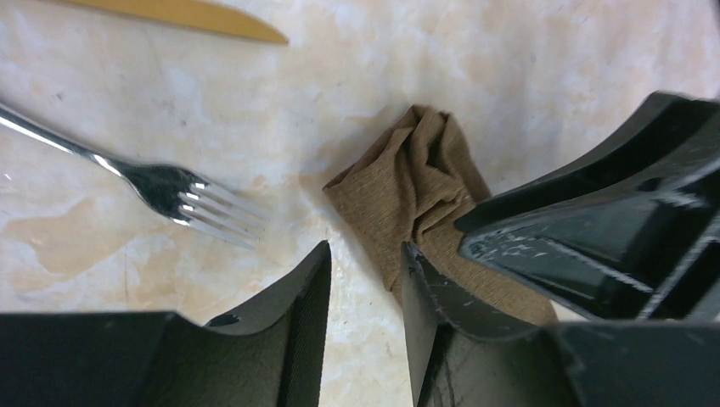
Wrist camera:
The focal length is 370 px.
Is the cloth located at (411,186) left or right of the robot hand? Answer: right
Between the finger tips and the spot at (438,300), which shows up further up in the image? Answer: the finger tips
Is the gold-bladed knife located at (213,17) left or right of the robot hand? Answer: left
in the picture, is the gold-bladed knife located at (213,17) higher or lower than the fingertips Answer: higher
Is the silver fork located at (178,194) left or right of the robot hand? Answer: left
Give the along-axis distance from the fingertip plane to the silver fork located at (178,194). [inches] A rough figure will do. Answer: 1 inch
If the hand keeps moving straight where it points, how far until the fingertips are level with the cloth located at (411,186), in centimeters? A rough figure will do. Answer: 4 centimeters
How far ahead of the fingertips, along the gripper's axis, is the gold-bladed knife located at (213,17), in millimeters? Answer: 84 millimeters
